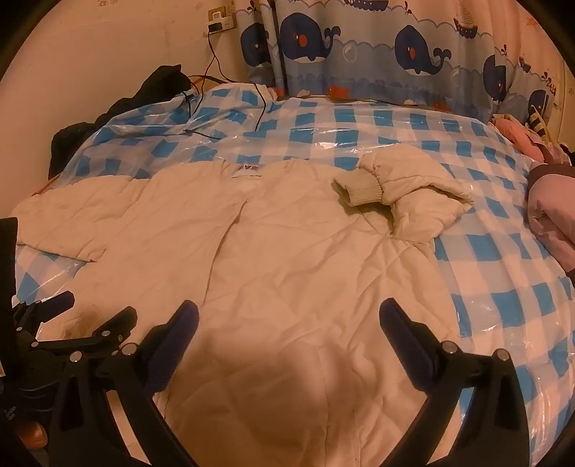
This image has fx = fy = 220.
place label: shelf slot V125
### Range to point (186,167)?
In this image, the depth of point (186,167) is roughly 0.408 metres.

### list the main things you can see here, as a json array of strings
["beige long-sleeved top", "checked sheet", "patterned curtain", "dark cloth", "black cable", "wall outlet", "black gripper"]

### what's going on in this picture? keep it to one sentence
a beige long-sleeved top is spread out on a blue and white checked surface, with one sleeve folded over and black gripper parts in the foreground.

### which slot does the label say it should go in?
it should go in shelf slot V125.

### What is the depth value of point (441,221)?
Point (441,221) has a depth from the camera of 0.220 metres.

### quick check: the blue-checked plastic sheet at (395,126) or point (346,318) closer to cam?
Of the blue-checked plastic sheet at (395,126) and point (346,318), the lower depth value goes to point (346,318).

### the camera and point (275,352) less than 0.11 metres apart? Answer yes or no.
no

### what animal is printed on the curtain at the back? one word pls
whales

